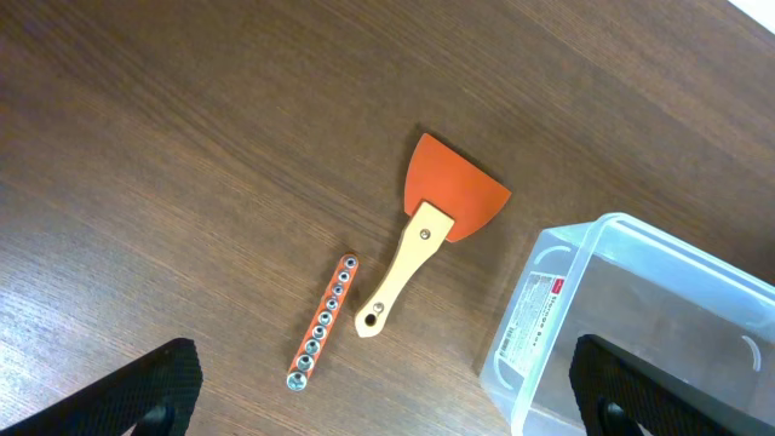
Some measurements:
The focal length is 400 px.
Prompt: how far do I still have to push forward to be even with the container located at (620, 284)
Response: The container: 253 mm.

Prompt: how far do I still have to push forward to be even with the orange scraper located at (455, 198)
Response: The orange scraper: 258 mm.

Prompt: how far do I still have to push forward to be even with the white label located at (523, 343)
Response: The white label located at (523, 343): 163 mm.

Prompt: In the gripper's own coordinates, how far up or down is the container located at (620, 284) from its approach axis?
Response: For the arm to point straight at the container located at (620, 284), its up/down shift in the gripper's frame is 159 mm down.

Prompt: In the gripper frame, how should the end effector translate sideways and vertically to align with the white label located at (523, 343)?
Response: The alignment correction needed for the white label located at (523, 343) in the gripper's frame is 106 mm right and 151 mm down.

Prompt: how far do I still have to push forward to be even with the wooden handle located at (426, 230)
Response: The wooden handle: 241 mm.

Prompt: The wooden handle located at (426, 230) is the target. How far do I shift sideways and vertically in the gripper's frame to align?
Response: To center the wooden handle located at (426, 230) on the tool axis, the gripper moves 34 mm right and 92 mm down.

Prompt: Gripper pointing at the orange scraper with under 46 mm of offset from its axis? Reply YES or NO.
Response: NO

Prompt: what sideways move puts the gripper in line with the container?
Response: Just about 232 mm right.

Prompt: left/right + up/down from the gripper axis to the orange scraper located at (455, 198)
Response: Move the gripper 61 mm right and 68 mm down.

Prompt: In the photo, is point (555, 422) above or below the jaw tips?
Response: Point (555, 422) appears below the jaw tips in the photo.

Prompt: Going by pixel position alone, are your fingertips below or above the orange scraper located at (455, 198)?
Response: The fingertips appear below the orange scraper located at (455, 198) in the 2D image.

